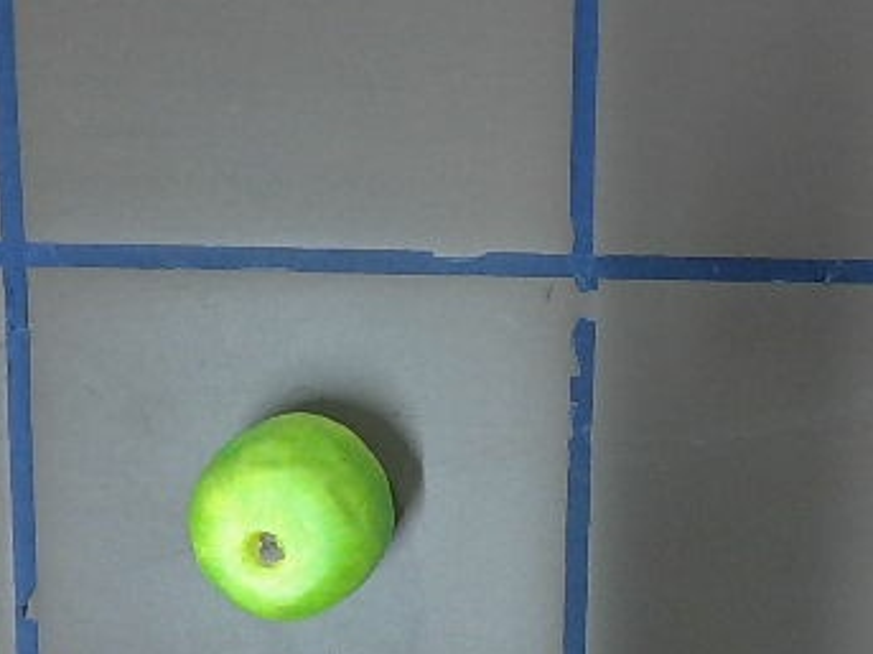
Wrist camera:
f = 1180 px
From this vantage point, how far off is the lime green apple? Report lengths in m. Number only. 0.446
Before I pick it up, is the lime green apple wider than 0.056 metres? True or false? True.
